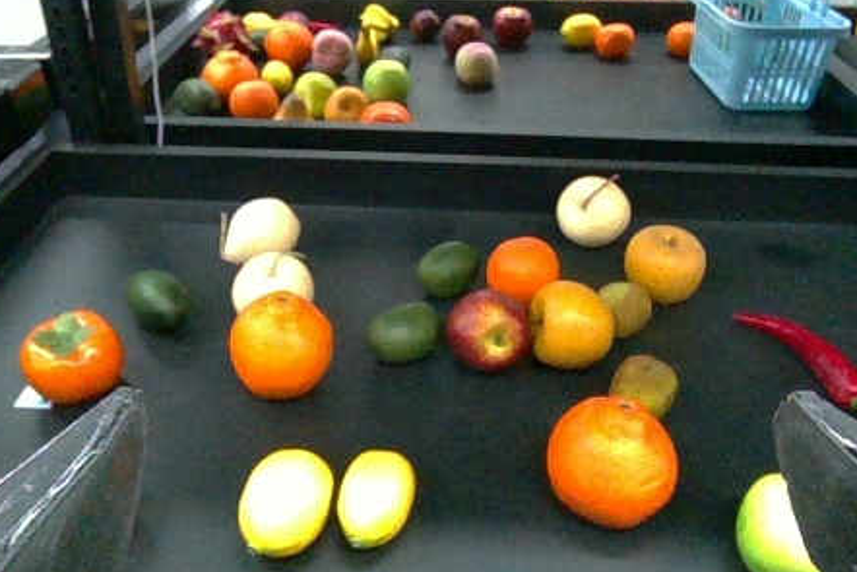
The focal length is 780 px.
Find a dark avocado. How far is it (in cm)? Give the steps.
Pixel: (158, 297)
Endpoints: (132, 276), (183, 327)
Apparent span = √((183 − 132)² + (327 − 276)²) = 72 px
True span ≈ 7.7 cm
Distance from the camera = focal length × true span / apparent span = 780 × 7.7 / 72 = 83.4 cm
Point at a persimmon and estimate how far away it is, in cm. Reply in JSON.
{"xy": [70, 357], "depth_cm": 70.0}
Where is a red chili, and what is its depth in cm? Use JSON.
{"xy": [799, 348], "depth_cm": 78.6}
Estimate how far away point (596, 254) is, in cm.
96.1
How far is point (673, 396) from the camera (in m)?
0.717
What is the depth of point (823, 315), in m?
0.850
